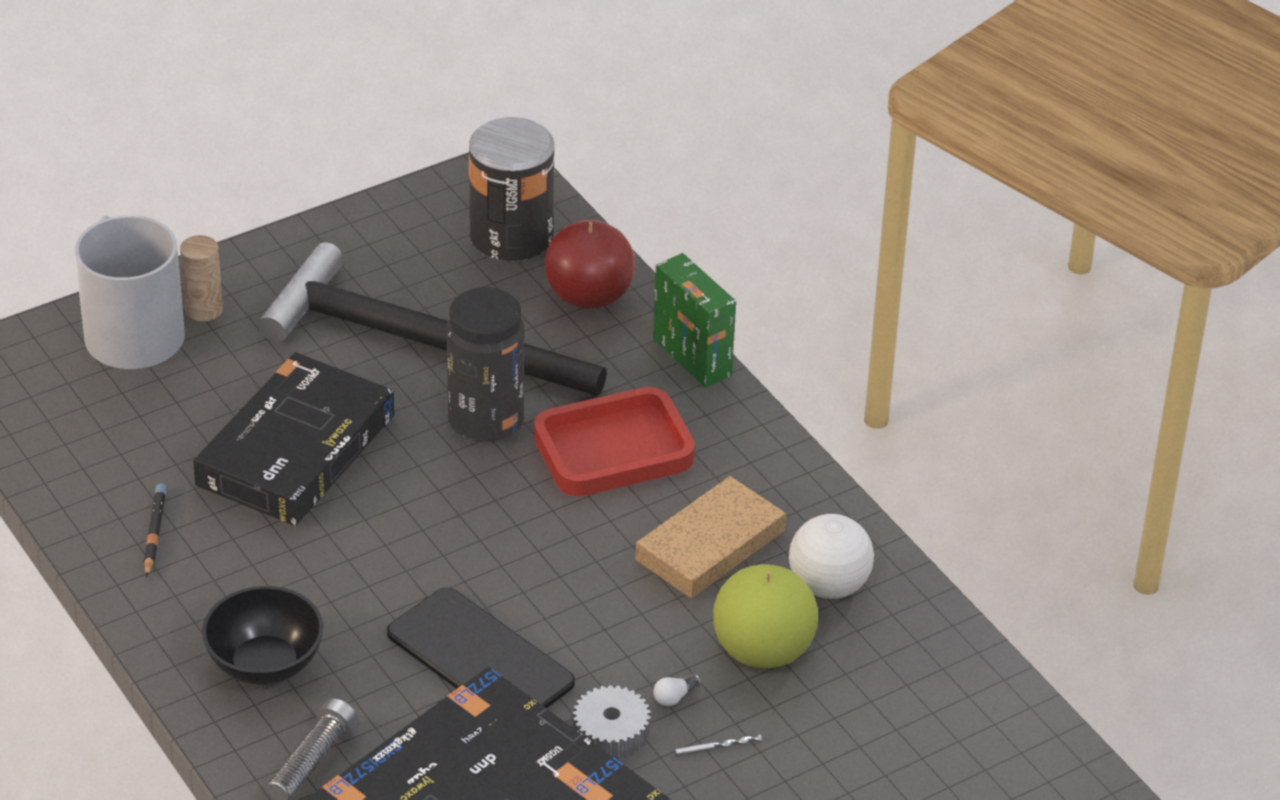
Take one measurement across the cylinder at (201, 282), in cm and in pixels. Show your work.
Actual size ≈ 7.6 cm
Endpoints: (198, 235), (204, 320)
Apparent size = √((204 - 198)² + (320 - 235)²) = 85 px
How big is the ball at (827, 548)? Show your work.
Actual size ≈ 6.6 cm
Endpoints: (805, 523), (860, 586)
Apparent size = √((860 - 805)² + (586 - 523)²) = 84 px
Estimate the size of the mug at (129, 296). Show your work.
Actual size ≈ 12.9 cm
Endpoints: (123, 216), (136, 368)
Apparent size = √((136 - 123)² + (368 - 216)²) = 153 px
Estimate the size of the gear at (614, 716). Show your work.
Actual size ≈ 5.9 cm
Endpoints: (585, 696), (647, 740)
Apparent size = √((647 - 585)² + (740 - 696)²) = 76 px
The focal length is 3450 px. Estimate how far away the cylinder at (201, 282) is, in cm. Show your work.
Depth = focal length × actual size / apparent size = 3450 × 7.6 / 85 = 308.5 cm
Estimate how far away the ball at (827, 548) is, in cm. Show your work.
Depth = focal length × actual size / apparent size = 3450 × 6.6 / 84 = 271.1 cm
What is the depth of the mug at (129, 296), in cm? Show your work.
Depth = focal length × actual size / apparent size = 3450 × 12.9 / 153 = 290.9 cm
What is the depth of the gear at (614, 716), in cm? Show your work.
Depth = focal length × actual size / apparent size = 3450 × 5.9 / 76 = 267.8 cm
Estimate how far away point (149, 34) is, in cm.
443.3
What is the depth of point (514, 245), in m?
3.015
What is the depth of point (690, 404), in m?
2.900
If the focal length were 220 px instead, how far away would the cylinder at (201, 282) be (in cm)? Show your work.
Depth = focal length × actual size / apparent size = 220 × 7.6 / 85 = 19.7 cm
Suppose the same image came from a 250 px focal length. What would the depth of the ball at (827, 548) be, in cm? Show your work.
Depth = focal length × actual size / apparent size = 250 × 6.6 / 84 = 19.6 cm
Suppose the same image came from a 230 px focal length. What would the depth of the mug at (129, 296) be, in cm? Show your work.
Depth = focal length × actual size / apparent size = 230 × 12.9 / 153 = 19.4 cm
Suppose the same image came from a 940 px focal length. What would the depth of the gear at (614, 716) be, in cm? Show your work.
Depth = focal length × actual size / apparent size = 940 × 5.9 / 76 = 73.0 cm
